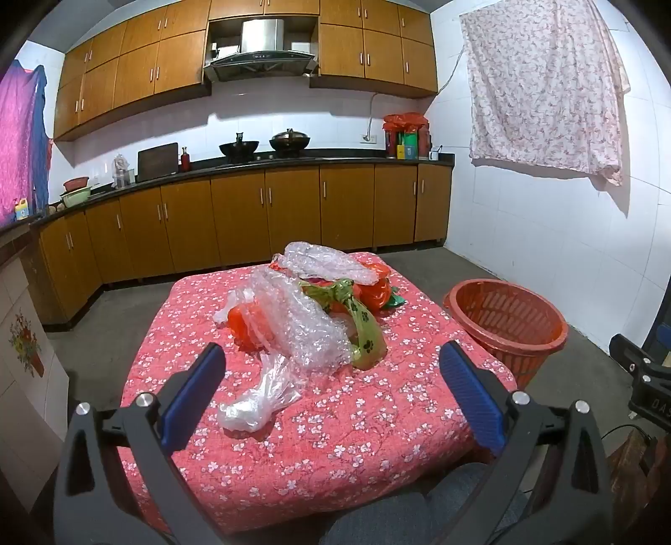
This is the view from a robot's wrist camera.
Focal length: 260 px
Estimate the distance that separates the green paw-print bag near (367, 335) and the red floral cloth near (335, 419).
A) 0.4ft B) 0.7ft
A
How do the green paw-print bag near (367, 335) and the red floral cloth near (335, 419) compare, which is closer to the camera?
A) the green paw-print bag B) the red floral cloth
B
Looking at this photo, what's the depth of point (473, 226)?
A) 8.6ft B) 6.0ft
B
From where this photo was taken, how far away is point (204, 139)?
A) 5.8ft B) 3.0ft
A
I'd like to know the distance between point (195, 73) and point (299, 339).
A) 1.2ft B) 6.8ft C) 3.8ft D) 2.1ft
B
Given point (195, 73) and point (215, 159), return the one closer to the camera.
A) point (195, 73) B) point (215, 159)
A
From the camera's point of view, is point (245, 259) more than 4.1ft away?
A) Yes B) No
A
